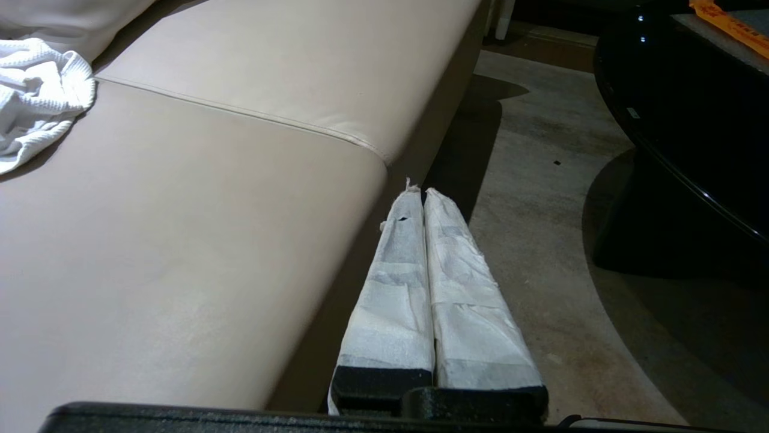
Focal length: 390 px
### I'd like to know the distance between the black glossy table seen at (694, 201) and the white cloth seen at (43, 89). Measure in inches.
32.1

